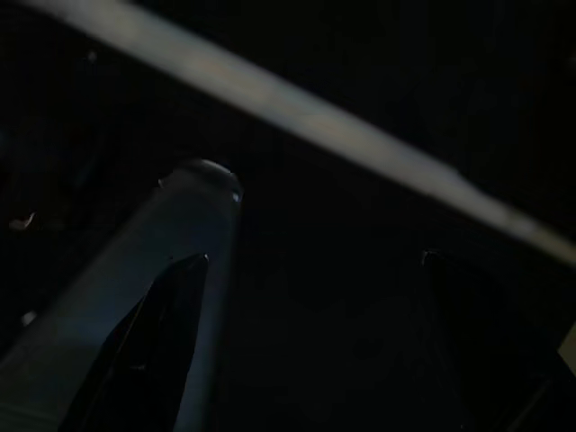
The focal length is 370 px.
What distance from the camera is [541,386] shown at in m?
0.06

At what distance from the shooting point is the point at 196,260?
0.324 ft
